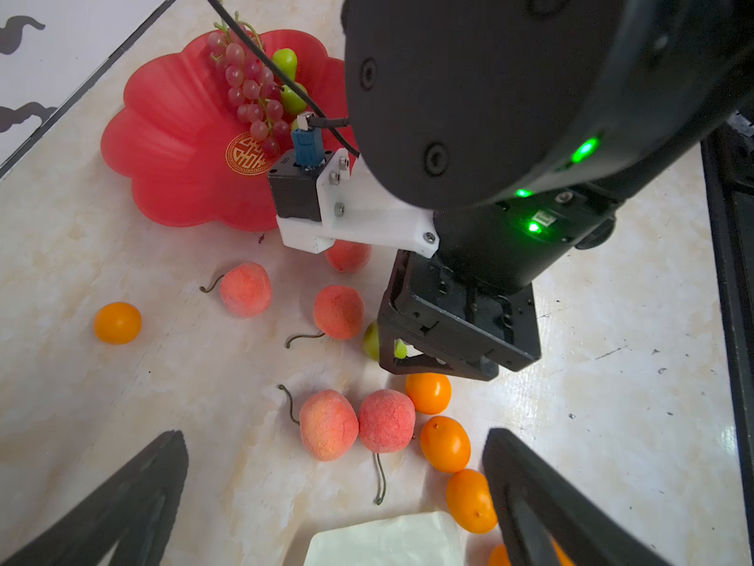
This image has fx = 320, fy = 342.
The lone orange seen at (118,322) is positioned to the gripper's left.
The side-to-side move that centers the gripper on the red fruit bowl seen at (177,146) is 16.2 cm to the left.
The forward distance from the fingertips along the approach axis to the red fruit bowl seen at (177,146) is 30.0 cm.
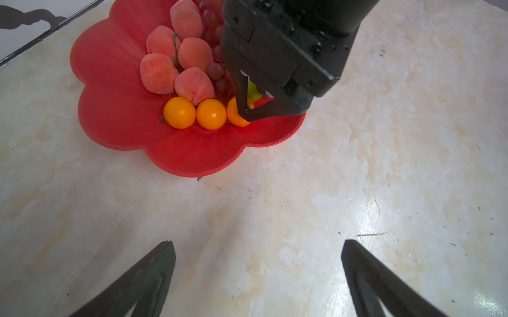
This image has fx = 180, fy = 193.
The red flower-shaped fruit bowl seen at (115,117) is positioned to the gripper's left.
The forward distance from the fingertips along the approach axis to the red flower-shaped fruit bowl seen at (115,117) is 10.8 cm.
